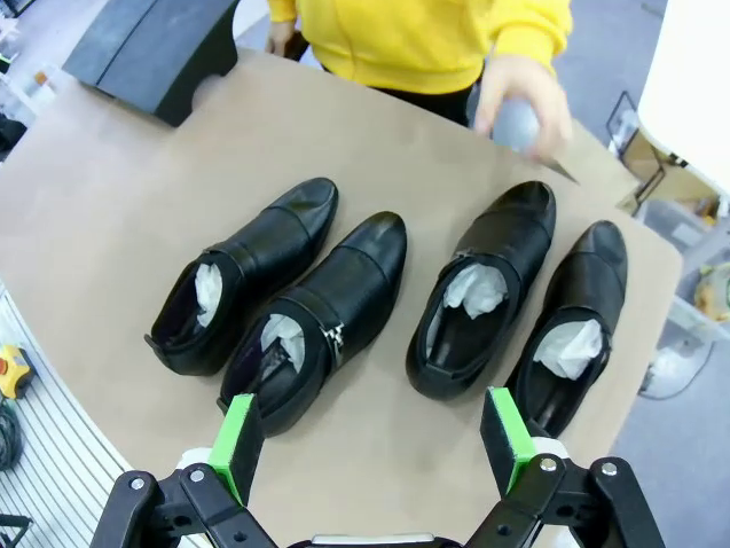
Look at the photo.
> For this image, determine the depth of the spot at (x=136, y=350). (in cm) Just the number.
46.4
> Is it more than 70 cm from the camera to the spot at (x=214, y=412)?
nope
> Depth estimate for the spot at (x=672, y=32), please. (in cm) Just the number.
57.5
> How far are the spot at (x=411, y=231) and the spot at (x=675, y=175) from each other, in cm? Just the number.
119.2
> Looking at this photo, what's the depth of the spot at (x=675, y=175), in cm? Just the number.
108.7
